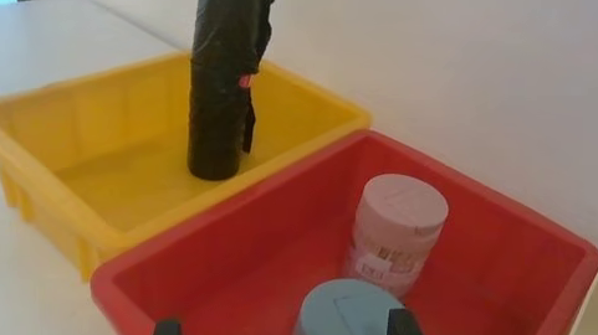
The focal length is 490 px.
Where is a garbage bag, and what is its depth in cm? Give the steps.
Location: (225, 63)
Opposite edges: (190, 66), (254, 74)
Size in the image = sqrt((254 - 190)**2 + (74 - 66)**2) = 64 px
True size ~ 4.7 cm
Depth = focal length * true size / size in the image = 490 * 4.7 / 64 = 36.0 cm
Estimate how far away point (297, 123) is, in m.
0.421
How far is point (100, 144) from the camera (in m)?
0.404
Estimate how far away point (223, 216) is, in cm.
27.2
